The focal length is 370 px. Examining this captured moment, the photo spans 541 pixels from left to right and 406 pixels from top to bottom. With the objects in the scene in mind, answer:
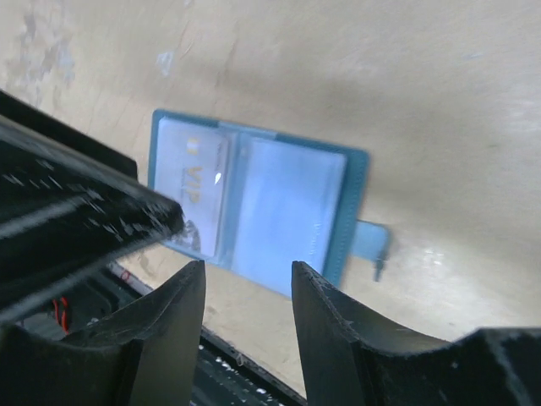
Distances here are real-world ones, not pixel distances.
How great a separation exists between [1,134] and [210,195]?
0.164 metres

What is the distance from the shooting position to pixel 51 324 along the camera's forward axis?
1.196 feet

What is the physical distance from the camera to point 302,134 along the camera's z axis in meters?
0.224

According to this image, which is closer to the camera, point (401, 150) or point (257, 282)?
point (401, 150)

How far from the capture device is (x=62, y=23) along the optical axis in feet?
0.955

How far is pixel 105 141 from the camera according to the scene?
29.8 centimetres

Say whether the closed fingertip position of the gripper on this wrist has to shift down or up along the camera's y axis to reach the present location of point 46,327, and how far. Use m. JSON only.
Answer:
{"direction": "down", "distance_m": 0.101}

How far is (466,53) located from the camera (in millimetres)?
180

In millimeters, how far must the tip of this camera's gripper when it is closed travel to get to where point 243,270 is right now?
111

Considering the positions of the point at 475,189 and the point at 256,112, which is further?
the point at 256,112

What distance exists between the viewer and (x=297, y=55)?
0.215 meters

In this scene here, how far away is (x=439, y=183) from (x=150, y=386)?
0.178 meters

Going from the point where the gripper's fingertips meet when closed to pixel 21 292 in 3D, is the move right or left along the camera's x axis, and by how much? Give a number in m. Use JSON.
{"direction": "left", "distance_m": 0.063}

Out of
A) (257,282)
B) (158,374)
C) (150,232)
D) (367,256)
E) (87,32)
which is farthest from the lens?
(87,32)

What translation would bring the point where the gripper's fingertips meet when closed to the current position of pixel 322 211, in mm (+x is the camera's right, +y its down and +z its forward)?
(40, -23, 71)

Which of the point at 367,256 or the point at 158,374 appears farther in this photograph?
the point at 367,256

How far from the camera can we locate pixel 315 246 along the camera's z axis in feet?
0.734

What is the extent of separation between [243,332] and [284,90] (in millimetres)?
177

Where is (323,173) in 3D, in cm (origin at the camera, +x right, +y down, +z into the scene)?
(3.0, -1.7, 21.4)

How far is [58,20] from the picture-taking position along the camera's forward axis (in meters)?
0.292

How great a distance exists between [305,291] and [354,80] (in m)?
0.139

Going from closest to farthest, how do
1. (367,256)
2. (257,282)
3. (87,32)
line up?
1. (367,256)
2. (257,282)
3. (87,32)

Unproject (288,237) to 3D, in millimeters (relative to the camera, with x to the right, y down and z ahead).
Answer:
(11, 21, 231)

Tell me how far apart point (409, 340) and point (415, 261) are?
5.84 inches

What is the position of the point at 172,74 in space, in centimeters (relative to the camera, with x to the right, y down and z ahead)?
(-6.9, -9.1, 25.5)

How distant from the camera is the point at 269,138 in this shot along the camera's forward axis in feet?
0.757

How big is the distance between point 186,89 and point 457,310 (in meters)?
0.218
